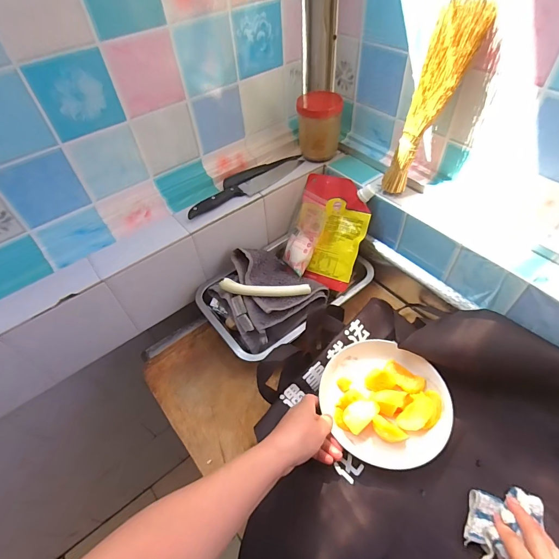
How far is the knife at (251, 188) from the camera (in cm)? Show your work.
Edges: (190, 207), (302, 163)
True size across the view ≈ 21.8 cm
Apparent size = √((302 - 190)² + (207 - 163)²) = 120 px
Focal length ≈ 350 px
Depth = focal length · true size / apparent size = 350 · 21.8 / 120 = 63.6 cm
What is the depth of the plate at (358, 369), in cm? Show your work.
Edges: (319, 404), (453, 405)
True size across the view ≈ 19.7 cm
Apparent size = √((453 - 319)² + (405 - 404)²) = 134 px
Depth = focal length · true size / apparent size = 350 · 19.7 / 134 = 51.5 cm
